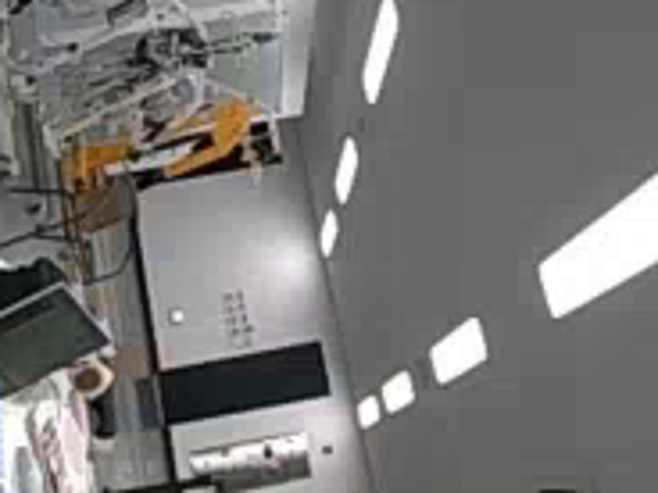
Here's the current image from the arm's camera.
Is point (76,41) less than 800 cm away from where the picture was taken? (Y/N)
Y.
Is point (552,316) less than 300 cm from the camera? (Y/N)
N.
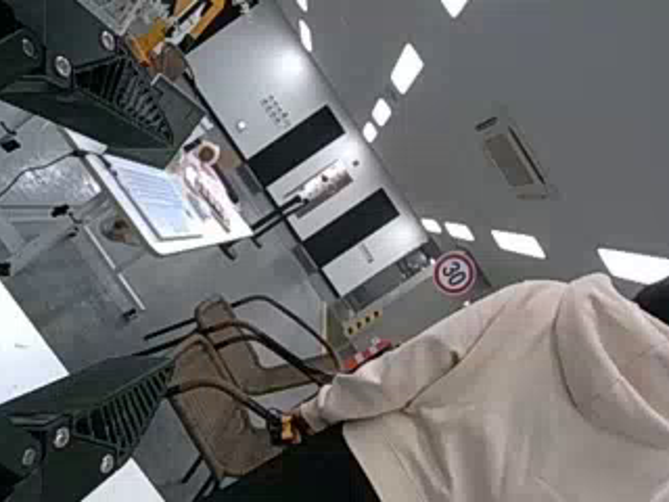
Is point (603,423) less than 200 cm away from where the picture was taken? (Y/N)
Y.
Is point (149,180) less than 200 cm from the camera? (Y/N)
Y.
